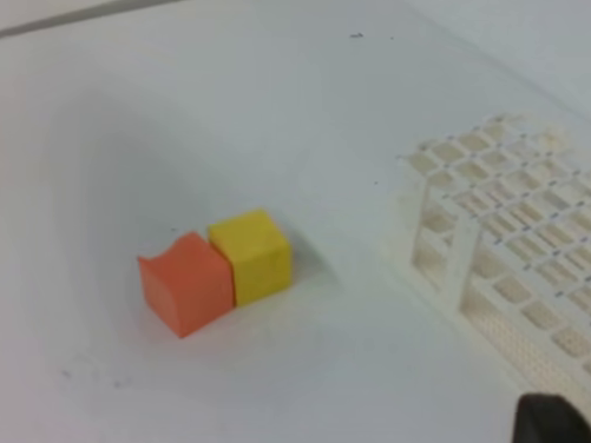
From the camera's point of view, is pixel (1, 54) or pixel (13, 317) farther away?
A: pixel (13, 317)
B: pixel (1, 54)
B: pixel (1, 54)

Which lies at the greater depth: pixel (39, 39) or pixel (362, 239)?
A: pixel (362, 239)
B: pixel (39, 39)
B: pixel (39, 39)

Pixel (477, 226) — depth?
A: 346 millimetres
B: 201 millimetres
A: 346 millimetres

